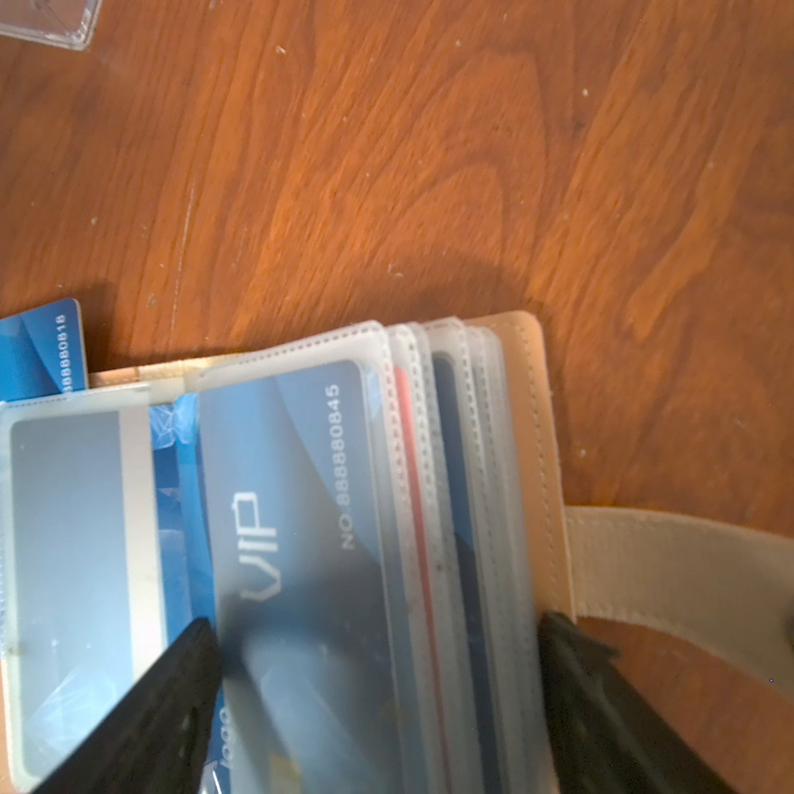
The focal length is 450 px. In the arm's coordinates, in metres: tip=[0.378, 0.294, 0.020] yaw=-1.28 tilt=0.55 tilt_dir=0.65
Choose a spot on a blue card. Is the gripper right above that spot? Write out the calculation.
Blue card: at (12, 359)
Where the gripper would land: (384, 644)
Offset right in the image ≈ -0.104 m
Offset up in the image ≈ 0.059 m
Image right, in the arm's axes = (cos(yaw), sin(yaw)) = (cos(-1.28), sin(-1.28)) = (0.287, -0.958)
Image up, in the arm's axes = (-sin(yaw), cos(yaw)) = (0.958, 0.287)
Move = offset right · image right + offset up · image up = -0.104 · (0.287, -0.958) + 0.059 · (0.958, 0.287) = (0.027, 0.117) m
New position = tip + move = (0.378, 0.294) + (0.027, 0.117) = (0.405, 0.411) m
Distance to move = √(0.027² + 0.117²) = 0.120 m
Lined up (within 0.02 m)? 0.120 ≥ 0.02, so no
